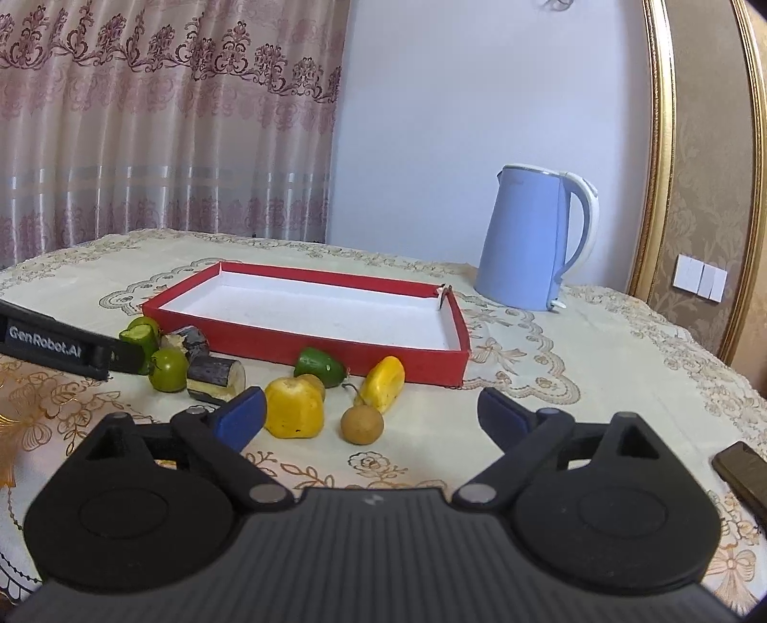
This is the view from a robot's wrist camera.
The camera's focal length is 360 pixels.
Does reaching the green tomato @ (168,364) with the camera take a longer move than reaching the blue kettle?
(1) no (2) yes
(1) no
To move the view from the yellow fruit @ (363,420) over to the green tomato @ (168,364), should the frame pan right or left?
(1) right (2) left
(2) left
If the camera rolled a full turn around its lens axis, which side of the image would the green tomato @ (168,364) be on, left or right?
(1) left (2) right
(1) left
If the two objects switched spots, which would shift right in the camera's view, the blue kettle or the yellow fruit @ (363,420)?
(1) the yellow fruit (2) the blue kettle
(1) the yellow fruit
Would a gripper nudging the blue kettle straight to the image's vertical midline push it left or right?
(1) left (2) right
(1) left
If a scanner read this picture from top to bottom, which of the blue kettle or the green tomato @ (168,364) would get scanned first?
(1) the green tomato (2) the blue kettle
(2) the blue kettle
